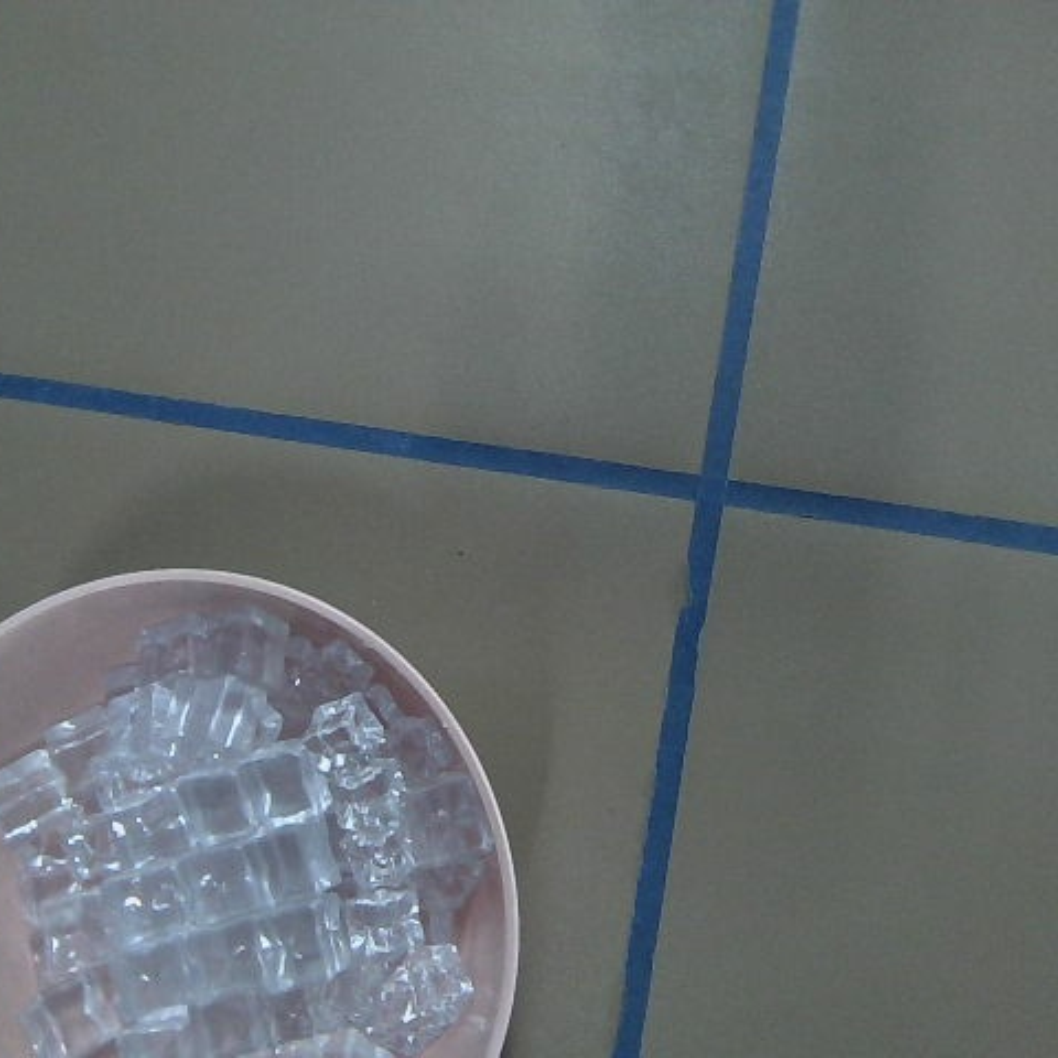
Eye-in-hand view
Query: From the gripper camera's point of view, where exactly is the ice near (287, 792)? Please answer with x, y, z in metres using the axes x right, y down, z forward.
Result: (-0.068, 0.086, 0.329)
